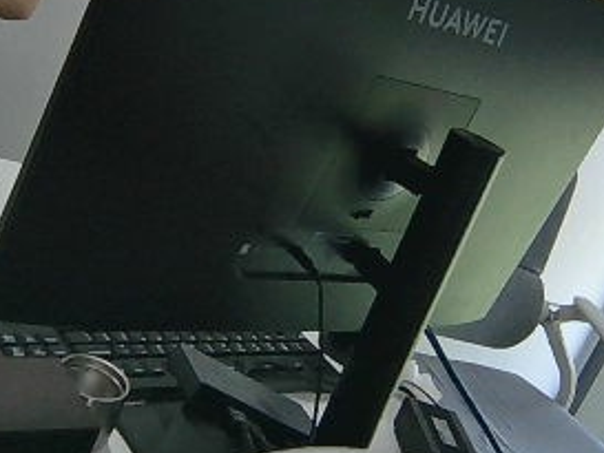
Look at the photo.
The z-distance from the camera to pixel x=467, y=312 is 95.3 centimeters.
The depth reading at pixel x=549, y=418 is 195.6 centimeters.
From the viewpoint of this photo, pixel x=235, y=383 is 84.4 centimeters away.
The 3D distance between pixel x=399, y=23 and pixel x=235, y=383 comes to 33.7 centimeters.
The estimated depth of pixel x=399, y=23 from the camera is 66.7 centimeters.
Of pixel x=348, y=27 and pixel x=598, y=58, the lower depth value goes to pixel x=348, y=27.
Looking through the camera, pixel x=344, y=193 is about 72.8 centimeters away.
